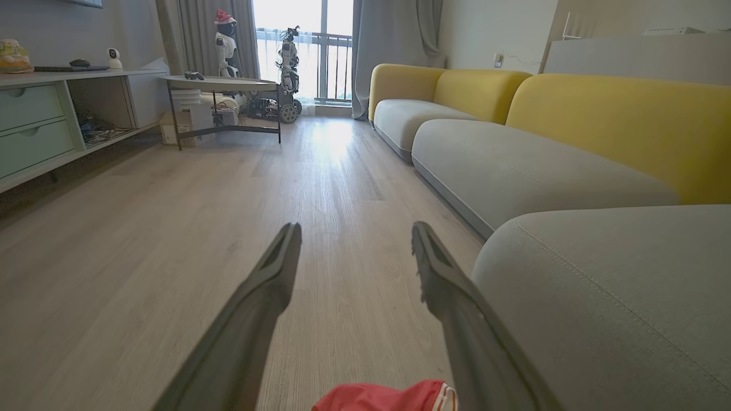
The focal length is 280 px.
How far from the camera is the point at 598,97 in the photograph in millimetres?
1158

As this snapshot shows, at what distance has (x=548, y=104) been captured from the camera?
4.679 ft

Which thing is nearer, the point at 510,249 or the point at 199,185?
the point at 510,249

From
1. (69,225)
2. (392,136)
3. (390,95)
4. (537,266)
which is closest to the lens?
(537,266)

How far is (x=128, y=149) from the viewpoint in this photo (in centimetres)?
190.6

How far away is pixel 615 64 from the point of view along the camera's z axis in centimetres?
135.0

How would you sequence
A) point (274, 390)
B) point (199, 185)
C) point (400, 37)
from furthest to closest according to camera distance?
point (400, 37) → point (199, 185) → point (274, 390)

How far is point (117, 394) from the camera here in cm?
50.9

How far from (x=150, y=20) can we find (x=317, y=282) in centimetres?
284.6

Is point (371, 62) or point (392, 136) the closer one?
point (392, 136)

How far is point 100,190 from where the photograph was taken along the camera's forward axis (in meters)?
1.290

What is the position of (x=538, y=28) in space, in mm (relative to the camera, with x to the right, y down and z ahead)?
(1203, -1155, 1857)

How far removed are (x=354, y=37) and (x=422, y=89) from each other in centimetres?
125.0

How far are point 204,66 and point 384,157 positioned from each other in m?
2.389

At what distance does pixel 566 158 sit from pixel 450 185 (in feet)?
1.487

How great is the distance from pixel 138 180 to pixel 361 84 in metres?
2.705

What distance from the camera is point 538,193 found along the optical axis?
81.9cm

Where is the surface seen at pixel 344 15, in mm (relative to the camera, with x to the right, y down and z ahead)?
(-236, -2267, 3443)

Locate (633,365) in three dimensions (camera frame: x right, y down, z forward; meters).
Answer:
(0.333, 0.208, 0.322)

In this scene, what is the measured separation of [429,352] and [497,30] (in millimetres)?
2617

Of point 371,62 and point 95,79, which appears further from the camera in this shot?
point 371,62

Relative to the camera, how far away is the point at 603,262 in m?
0.423

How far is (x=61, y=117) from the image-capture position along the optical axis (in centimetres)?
117.9
